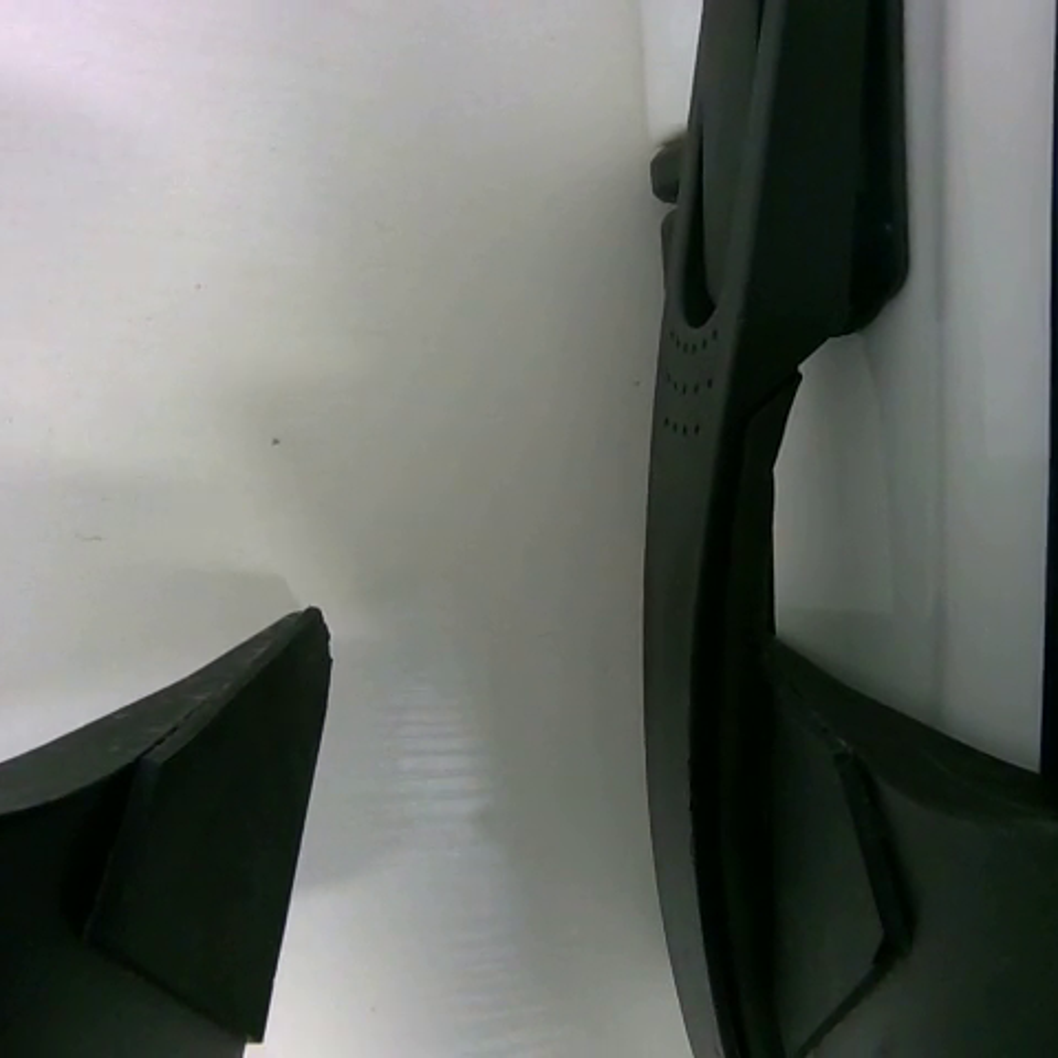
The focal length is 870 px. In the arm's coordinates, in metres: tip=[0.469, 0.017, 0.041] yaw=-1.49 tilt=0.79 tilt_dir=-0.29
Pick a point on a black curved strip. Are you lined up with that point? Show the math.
Black curved strip: at (704, 552)
Where the gripper would land if lowered vertically: (489, 605)
Gap right in the image ≈ 0.009 m
Gap up in the image ≈ 0.021 m
Image right, in the arm's axes = (cos(yaw), sin(yaw)) = (cos(-1.49), sin(-1.49)) = (0.081, -0.997)
Image up, in the arm's axes = (-sin(yaw), cos(yaw)) = (0.997, 0.081)
Move = gap right · image right + gap up · image up = 0.009 · (0.081, -0.997) + 0.021 · (0.997, 0.081) = (0.022, -0.007) m
Goal = tip + move = (0.469, 0.017) + (0.022, -0.007) = (0.491, 0.010) m
Distance to move = √(0.022² + (-0.007)²) = 0.023 m
Lined up (within 0.02 m)? 0.023 ≥ 0.02, so no
